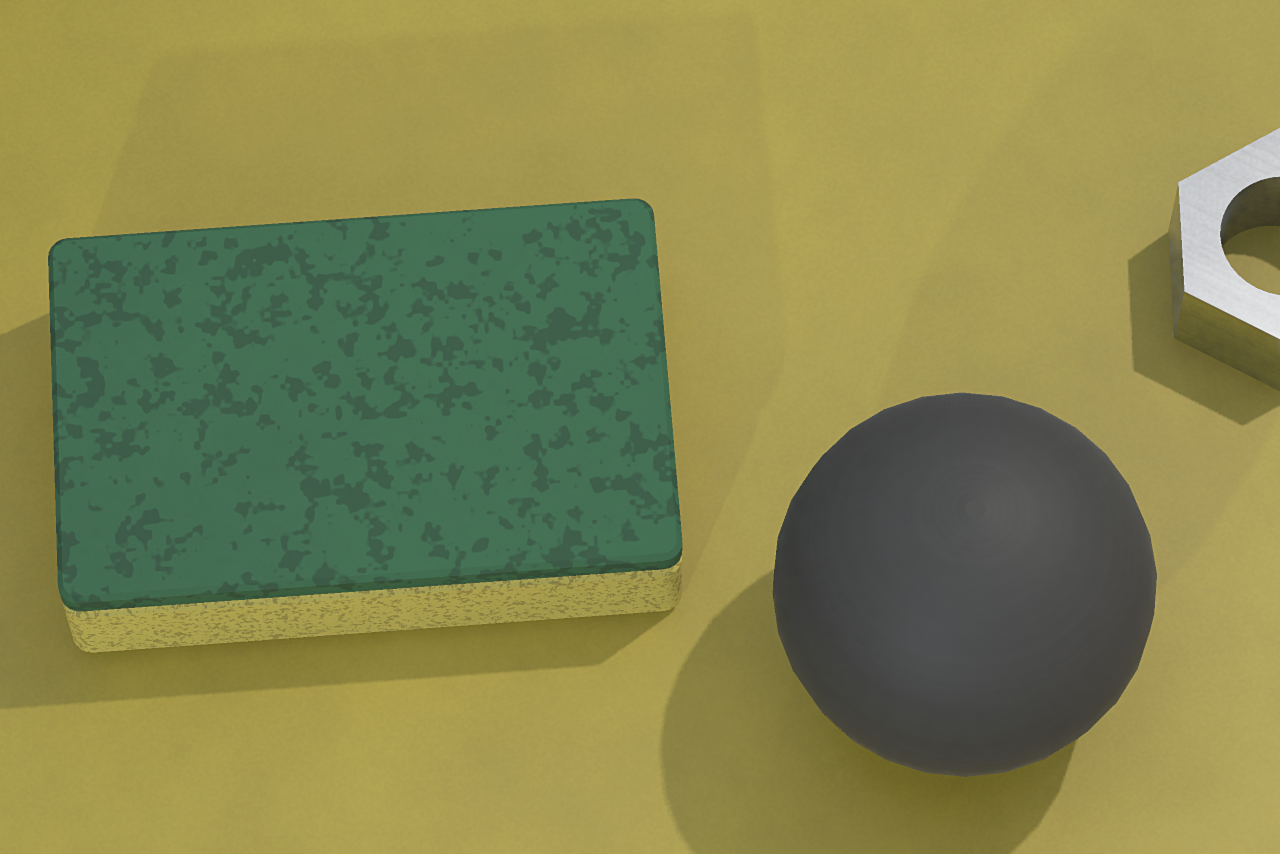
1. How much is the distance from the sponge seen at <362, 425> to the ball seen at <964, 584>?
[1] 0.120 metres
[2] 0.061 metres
[1]
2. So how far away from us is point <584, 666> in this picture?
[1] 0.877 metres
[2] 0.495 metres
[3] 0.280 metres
[1]
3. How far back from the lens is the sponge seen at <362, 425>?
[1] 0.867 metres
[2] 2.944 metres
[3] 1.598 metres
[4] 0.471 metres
[1]
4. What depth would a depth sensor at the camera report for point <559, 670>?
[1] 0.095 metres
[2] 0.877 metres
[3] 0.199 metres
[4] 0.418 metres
[2]
